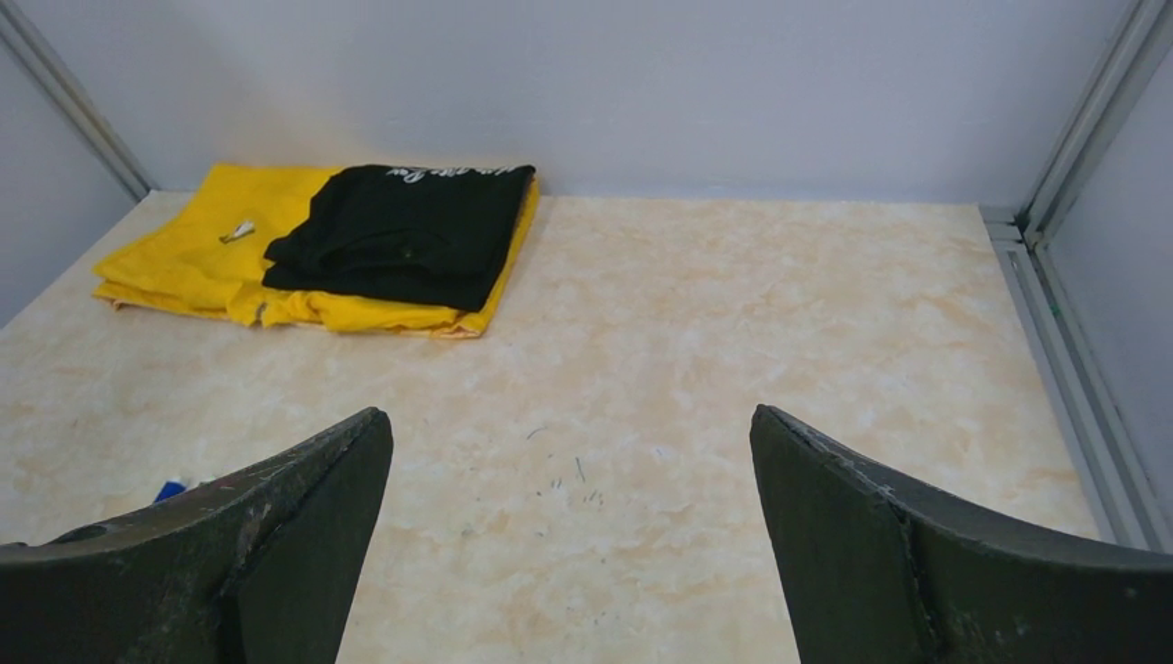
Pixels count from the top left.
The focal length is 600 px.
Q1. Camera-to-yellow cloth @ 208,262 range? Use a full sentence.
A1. In this image, the depth of the yellow cloth @ 208,262 is roughly 707 millimeters.

